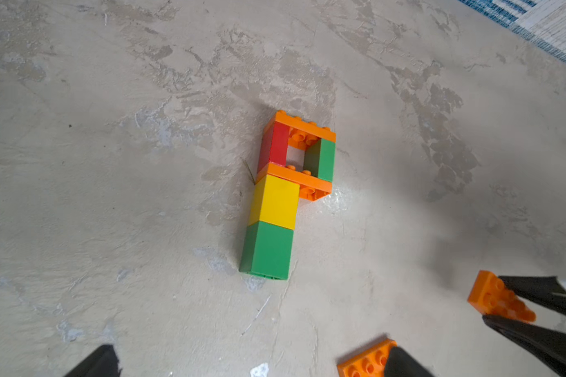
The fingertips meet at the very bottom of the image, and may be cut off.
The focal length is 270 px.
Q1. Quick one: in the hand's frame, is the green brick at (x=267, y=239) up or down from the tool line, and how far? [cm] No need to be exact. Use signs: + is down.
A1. 3

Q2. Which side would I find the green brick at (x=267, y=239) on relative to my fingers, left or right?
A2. right

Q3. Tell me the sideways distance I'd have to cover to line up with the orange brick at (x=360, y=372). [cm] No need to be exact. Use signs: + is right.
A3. 9

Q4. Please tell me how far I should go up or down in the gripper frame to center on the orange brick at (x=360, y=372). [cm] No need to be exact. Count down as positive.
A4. 14

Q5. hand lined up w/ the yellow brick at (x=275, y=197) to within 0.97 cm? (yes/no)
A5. no

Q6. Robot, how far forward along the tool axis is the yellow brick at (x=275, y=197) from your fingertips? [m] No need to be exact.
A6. 0.15

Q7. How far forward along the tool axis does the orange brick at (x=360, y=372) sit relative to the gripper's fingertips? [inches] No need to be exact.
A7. 4

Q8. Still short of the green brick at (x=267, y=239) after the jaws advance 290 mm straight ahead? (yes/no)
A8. no

